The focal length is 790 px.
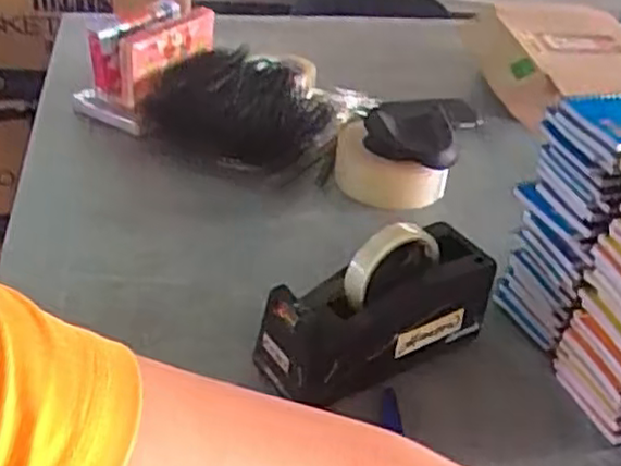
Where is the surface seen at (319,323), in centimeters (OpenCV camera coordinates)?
(0.7, 7.7, 66.6)

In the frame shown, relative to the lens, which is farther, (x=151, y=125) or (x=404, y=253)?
(x=151, y=125)

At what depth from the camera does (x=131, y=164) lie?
1.05 m

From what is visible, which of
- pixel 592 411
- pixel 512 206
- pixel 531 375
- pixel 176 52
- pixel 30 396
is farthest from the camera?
pixel 176 52

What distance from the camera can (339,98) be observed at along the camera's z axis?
1.23 m

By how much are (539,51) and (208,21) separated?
1.858 feet

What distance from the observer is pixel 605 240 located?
0.65 m

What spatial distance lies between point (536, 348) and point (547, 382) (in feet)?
0.11

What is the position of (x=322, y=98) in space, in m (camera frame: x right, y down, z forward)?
(0.019, -0.209, 1.231)

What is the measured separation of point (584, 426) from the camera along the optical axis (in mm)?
689

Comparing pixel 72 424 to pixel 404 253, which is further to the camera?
pixel 404 253

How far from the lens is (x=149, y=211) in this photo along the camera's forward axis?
3.093 ft

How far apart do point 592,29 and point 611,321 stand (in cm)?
94.4

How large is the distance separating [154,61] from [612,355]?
0.72 metres

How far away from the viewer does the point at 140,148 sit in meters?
1.07

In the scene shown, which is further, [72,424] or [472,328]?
[472,328]

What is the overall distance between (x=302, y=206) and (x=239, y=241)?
0.391 feet

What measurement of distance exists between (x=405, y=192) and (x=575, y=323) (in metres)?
0.31

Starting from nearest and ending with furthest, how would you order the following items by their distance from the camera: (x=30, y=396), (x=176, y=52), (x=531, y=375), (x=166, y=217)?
(x=30, y=396) < (x=531, y=375) < (x=166, y=217) < (x=176, y=52)

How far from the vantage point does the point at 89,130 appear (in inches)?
43.98

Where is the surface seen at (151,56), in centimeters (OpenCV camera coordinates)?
(-21.9, -24.4, 109.3)

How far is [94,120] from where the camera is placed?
113.6 centimetres

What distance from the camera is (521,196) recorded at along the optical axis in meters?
0.74
